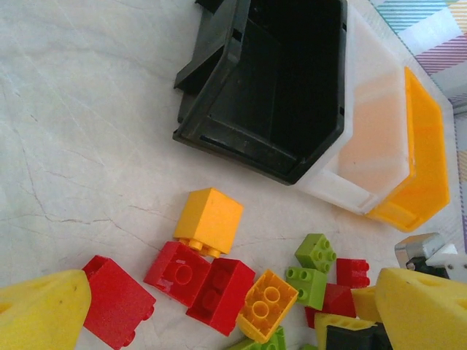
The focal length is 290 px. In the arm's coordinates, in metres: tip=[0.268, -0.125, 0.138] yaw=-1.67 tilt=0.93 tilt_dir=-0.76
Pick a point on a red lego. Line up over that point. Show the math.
Red lego: pixel (122, 304)
Where the gripper would land: (129, 267)
Offset right in the picture ≈ -0.002 m
Offset up in the picture ≈ -0.019 m
Picture right, in the arm's axes = (cos(yaw), sin(yaw)) = (cos(-1.67), sin(-1.67)) = (-0.099, -0.995)
Picture up, in the arm's axes = (-sin(yaw), cos(yaw)) = (0.995, -0.099)
Move = offset right · picture right + offset up · picture up = -0.002 · (-0.099, -0.995) + (-0.019) · (0.995, -0.099) = (-0.019, 0.004) m
Target = tip + move = (0.268, -0.125) + (-0.019, 0.004) = (0.249, -0.121) m
Distance to move = √((-0.019)² + 0.004²) = 0.019 m
Lined up before moving (within 0.02 m)? 0.019 < 0.02, so yes
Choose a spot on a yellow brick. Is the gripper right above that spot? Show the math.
Yellow brick: pixel (209, 219)
Where the gripper would land: (129, 267)
Offset right in the picture ≈ 0.053 m
Offset up in the picture ≈ 0.029 m
Picture right, in the arm's axes = (cos(yaw), sin(yaw)) = (cos(-1.67), sin(-1.67)) = (-0.099, -0.995)
Picture up, in the arm's axes = (-sin(yaw), cos(yaw)) = (0.995, -0.099)
Move = offset right · picture right + offset up · picture up = 0.053 · (-0.099, -0.995) + 0.029 · (0.995, -0.099) = (0.024, -0.056) m
Target = tip + move = (0.268, -0.125) + (0.024, -0.056) = (0.292, -0.181) m
Distance to move = √(0.024² + (-0.056)²) = 0.061 m
Lined up (within 0.02 m)? 0.061 ≥ 0.02, so no
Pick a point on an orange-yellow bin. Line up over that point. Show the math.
Orange-yellow bin: pixel (420, 196)
Where the gripper would land: (129, 267)
Offset right in the picture ≈ 0.379 m
Offset up in the picture ≈ 0.071 m
Picture right, in the arm's axes = (cos(yaw), sin(yaw)) = (cos(-1.67), sin(-1.67)) = (-0.099, -0.995)
Picture up, in the arm's axes = (-sin(yaw), cos(yaw)) = (0.995, -0.099)
Move = offset right · picture right + offset up · picture up = 0.379 · (-0.099, -0.995) + 0.071 · (0.995, -0.099) = (0.033, -0.384) m
Target = tip + move = (0.268, -0.125) + (0.033, -0.384) = (0.301, -0.509) m
Distance to move = √(0.033² + (-0.384)²) = 0.385 m
Lined up before moving (within 0.02 m)? 0.385 ≥ 0.02, so no
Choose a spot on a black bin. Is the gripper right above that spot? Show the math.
Black bin: pixel (261, 82)
Where the gripper would land: (129, 267)
Offset right in the picture ≈ 0.131 m
Offset up in the picture ≈ 0.174 m
Picture right, in the arm's axes = (cos(yaw), sin(yaw)) = (cos(-1.67), sin(-1.67)) = (-0.099, -0.995)
Picture up, in the arm's axes = (-sin(yaw), cos(yaw)) = (0.995, -0.099)
Move = offset right · picture right + offset up · picture up = 0.131 · (-0.099, -0.995) + 0.174 · (0.995, -0.099) = (0.160, -0.148) m
Target = tip + move = (0.268, -0.125) + (0.160, -0.148) = (0.428, -0.273) m
Distance to move = √(0.160² + (-0.148)²) = 0.218 m
Lined up (within 0.02 m)? 0.218 ≥ 0.02, so no
